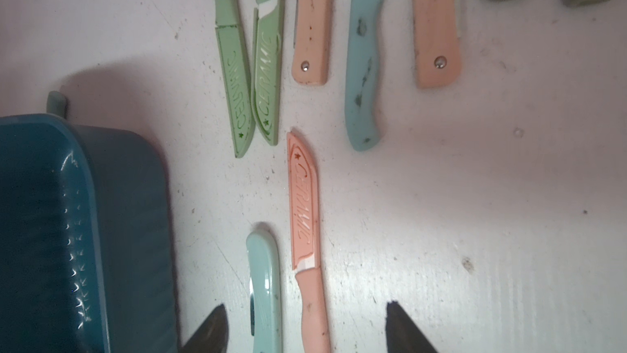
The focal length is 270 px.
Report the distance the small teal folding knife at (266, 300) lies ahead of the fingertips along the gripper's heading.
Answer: 0.073 m
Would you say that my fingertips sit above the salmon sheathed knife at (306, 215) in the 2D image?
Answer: no
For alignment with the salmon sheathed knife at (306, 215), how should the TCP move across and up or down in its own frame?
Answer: left: 0.005 m and down: 0.024 m
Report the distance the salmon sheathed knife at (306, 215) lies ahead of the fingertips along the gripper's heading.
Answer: 0.088 m
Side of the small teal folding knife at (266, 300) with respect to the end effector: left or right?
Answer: left
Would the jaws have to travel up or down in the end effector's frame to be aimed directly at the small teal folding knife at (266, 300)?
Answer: down
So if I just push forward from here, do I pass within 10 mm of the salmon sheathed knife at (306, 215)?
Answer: no
